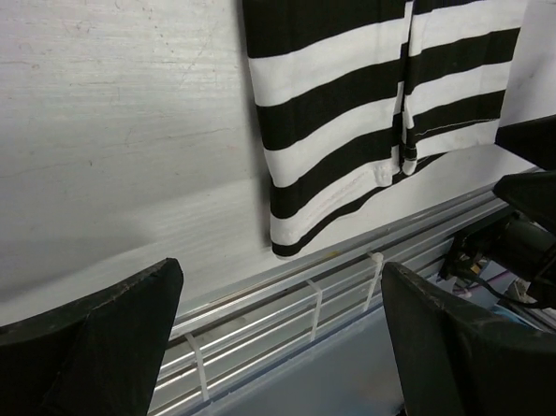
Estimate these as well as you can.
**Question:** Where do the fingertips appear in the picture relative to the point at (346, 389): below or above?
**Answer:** Above.

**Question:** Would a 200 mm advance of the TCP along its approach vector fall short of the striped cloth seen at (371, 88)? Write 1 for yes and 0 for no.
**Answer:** 0

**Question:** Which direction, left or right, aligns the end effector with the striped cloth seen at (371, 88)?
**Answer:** Right.

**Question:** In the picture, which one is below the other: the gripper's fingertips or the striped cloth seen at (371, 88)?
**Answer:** The gripper's fingertips.

